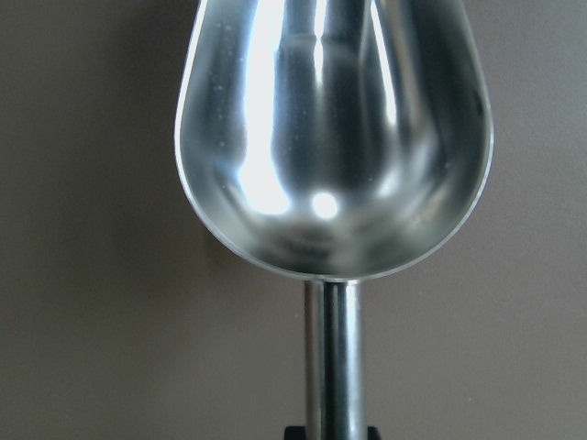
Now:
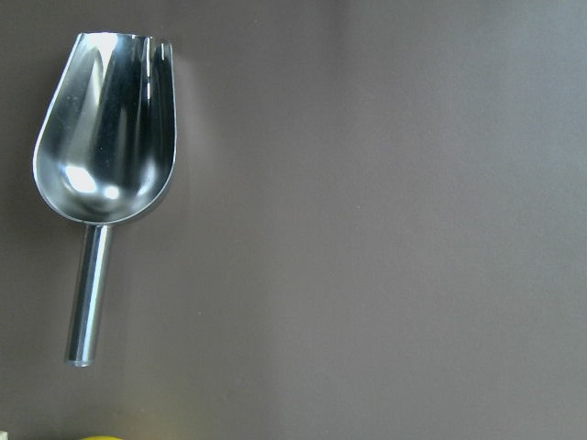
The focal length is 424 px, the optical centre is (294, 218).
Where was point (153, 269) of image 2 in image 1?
[389, 344]
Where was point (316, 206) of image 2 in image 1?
out of view
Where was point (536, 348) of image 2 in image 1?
out of view
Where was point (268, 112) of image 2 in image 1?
[566, 67]
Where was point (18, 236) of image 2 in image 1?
[155, 318]
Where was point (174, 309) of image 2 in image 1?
[426, 402]
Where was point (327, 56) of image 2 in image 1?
out of view
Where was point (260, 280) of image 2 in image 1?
[561, 340]
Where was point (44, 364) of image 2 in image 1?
out of view
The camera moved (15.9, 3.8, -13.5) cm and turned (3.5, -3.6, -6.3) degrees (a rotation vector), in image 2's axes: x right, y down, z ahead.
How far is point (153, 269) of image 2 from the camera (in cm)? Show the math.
Match in image 1: (389, 344)
Lens distortion: small
Corrected for the turn = (389, 344) rotated by (-3.5, 3.6, 6.3) degrees = (403, 387)
Parallax in x = 403 - 153 = 250 px
Pixels from centre = 403 - 294 = 109 px
Depth = (focal length × move right - pixels from centre × move ahead) / parallax = (424 × 15.9 - 109 × (-13.5)) / 250 = (6741.6 - (-1471.5)) / 250 = 8213.1 / 250 = 32.9 cm
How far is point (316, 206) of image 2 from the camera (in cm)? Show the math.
Match in image 1: out of view, so can't triangulate
Depth ≈ 32.1 cm
